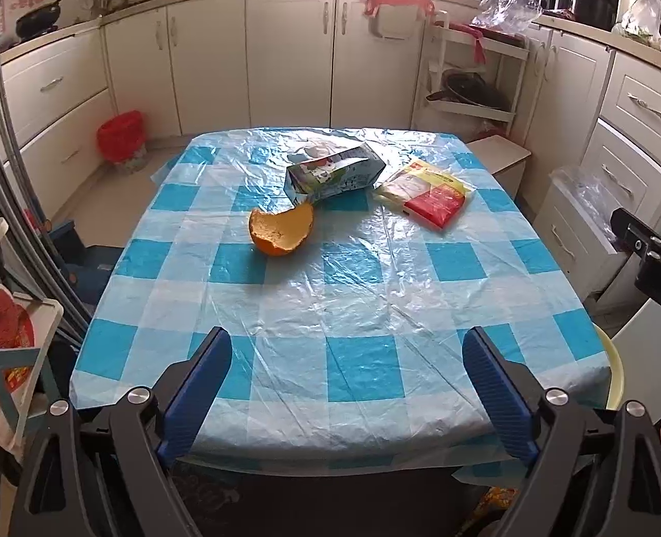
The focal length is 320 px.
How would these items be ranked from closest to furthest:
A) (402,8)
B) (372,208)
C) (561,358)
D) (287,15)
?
(561,358)
(372,208)
(402,8)
(287,15)

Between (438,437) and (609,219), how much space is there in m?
0.78

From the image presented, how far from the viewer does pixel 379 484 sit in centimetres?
49.7

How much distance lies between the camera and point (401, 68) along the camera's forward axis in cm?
109.6

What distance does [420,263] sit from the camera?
306mm

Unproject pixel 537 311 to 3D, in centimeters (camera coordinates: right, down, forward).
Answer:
(20.0, 4.5, 25.9)

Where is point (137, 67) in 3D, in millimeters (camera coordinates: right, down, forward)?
(-911, -897, 1037)

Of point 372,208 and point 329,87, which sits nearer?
point 372,208

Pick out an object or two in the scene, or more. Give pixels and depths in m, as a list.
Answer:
- red-yellow wrapper [425,195]: 0.368 m
- crushed green-white carton [332,176]: 0.331 m
- orange peel [279,232]: 0.315 m
- blue checked table [348,301]: 0.274 m

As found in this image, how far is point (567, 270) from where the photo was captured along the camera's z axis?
0.68m

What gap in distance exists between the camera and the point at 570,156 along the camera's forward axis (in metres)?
0.73

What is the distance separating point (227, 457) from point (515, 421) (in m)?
0.20

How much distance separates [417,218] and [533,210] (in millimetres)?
887

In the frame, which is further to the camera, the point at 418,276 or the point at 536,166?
the point at 536,166

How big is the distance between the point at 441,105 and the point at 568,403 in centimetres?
117.3

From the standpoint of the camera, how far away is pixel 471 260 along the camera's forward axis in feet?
1.02

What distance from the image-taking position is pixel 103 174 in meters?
1.20

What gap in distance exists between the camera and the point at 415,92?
3.839 ft
